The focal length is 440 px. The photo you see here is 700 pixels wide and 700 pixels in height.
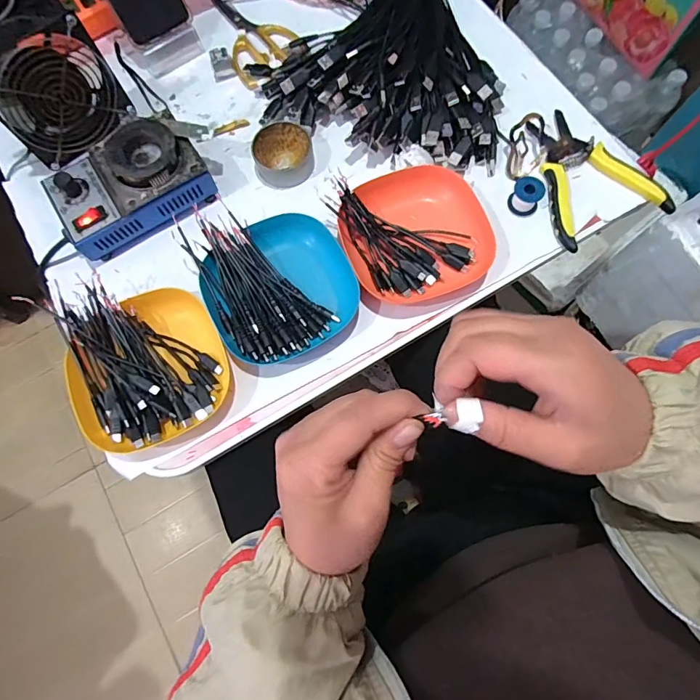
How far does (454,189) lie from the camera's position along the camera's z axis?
0.433 meters

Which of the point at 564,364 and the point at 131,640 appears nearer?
the point at 564,364

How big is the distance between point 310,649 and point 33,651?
90.2cm

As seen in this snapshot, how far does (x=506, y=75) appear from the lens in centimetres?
50.0

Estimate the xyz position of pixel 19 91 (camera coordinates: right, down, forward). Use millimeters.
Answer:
(-313, -245, 413)

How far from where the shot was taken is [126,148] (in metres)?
0.430

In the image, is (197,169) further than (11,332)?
No

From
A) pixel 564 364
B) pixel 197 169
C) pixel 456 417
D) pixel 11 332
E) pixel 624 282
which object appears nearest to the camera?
pixel 564 364

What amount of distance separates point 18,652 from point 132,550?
25.8cm

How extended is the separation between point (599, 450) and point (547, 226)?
30.5cm

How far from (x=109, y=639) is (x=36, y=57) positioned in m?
0.924

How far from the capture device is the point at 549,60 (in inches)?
34.89

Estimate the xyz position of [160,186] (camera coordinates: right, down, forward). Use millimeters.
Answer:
(-187, -162, 430)

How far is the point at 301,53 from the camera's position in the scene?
1.640ft

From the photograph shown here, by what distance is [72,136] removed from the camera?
470 millimetres

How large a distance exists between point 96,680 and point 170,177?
0.904 meters

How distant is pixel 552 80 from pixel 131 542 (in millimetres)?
1015

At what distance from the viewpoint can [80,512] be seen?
0.885 meters

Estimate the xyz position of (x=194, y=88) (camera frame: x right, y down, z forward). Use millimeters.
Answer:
(-185, -310, 518)

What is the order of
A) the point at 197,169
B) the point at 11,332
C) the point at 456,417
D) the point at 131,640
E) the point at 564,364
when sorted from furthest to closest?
1. the point at 11,332
2. the point at 131,640
3. the point at 197,169
4. the point at 456,417
5. the point at 564,364

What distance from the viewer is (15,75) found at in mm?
411

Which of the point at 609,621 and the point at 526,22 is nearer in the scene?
the point at 609,621

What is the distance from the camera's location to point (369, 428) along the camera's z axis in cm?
21.5
